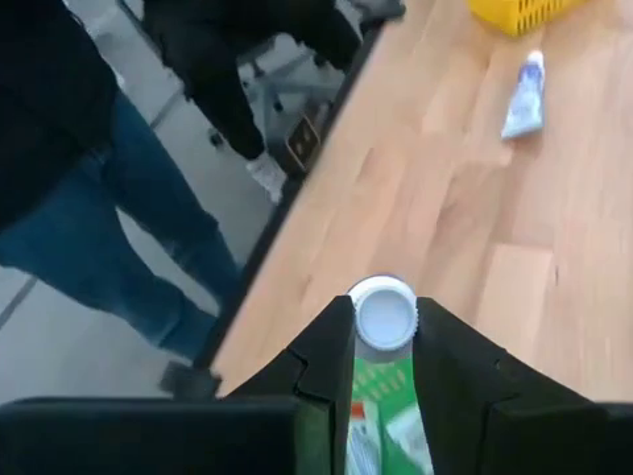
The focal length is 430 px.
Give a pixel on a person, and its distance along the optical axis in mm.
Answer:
[49,145], 728 mm

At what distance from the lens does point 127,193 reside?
0.926 metres

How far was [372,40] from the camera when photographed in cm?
54.1

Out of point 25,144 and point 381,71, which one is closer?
point 381,71

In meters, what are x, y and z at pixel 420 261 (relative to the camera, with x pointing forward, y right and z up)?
(0.341, 0.084, -0.020)

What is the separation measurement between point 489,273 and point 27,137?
0.721m

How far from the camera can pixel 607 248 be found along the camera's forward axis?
0.939 feet

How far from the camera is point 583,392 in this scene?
24.7 cm

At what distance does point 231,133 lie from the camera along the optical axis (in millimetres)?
1389

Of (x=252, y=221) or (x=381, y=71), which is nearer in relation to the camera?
(x=381, y=71)

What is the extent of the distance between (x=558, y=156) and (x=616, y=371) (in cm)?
17.9

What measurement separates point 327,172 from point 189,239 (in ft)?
2.378

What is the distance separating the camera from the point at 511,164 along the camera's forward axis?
0.357m

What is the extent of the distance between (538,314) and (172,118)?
2357 millimetres

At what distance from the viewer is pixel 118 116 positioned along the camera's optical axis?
0.846m

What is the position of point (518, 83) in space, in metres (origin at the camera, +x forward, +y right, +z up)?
(0.378, 0.186, 0.141)

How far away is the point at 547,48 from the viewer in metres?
0.413

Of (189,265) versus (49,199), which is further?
(189,265)
